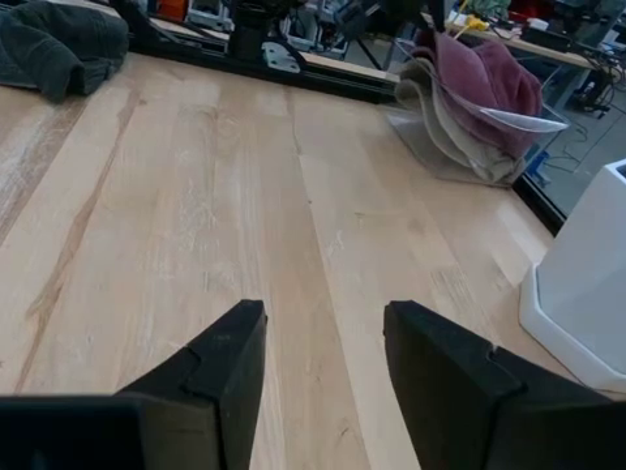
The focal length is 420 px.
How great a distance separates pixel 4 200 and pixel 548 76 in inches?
129.25

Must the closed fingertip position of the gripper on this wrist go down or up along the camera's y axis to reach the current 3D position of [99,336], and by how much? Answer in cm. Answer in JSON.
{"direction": "down", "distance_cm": 4.1}

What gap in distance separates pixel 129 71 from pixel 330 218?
34.8cm

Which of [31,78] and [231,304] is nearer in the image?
[231,304]

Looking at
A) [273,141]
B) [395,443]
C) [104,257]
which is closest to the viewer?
[395,443]

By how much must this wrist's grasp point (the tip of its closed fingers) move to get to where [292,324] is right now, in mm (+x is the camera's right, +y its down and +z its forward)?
(-18, 44, 188)

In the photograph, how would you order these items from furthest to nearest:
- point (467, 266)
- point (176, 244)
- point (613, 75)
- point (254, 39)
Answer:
point (613, 75)
point (254, 39)
point (467, 266)
point (176, 244)

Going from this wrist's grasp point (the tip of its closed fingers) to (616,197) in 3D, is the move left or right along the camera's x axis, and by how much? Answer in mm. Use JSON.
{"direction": "right", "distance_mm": 204}

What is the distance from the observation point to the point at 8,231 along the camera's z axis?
0.928 feet

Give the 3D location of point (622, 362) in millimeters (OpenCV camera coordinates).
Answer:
(223, 92, 317)

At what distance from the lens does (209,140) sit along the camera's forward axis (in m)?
0.459

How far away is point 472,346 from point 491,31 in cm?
271.0

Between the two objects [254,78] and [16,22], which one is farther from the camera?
[254,78]

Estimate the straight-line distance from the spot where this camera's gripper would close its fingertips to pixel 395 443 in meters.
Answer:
0.183

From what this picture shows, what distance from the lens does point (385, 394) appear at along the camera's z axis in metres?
0.276

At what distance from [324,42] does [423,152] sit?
1885mm

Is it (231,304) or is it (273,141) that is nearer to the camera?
(231,304)

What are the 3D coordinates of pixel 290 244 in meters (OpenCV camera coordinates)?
(-0.020, 0.008, 0.364)

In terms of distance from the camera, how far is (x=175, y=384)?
60mm

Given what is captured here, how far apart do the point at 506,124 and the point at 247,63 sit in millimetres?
369

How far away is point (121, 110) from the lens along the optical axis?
456 mm

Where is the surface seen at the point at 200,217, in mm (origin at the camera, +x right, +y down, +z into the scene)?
(-97, -15, 356)

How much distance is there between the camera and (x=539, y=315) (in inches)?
13.91

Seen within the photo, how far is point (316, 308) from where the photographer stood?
0.315 metres

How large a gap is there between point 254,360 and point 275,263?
257 millimetres

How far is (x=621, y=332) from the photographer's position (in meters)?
0.309

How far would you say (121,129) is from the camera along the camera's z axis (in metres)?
0.426
